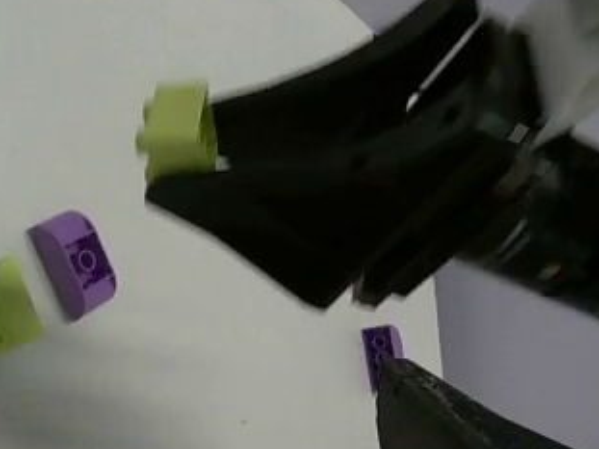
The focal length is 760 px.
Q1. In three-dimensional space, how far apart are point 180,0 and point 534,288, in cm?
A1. 43.5 centimeters

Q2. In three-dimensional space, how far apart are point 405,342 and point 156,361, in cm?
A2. 39.2 centimeters

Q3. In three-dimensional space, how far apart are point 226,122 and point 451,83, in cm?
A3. 8.3 centimeters

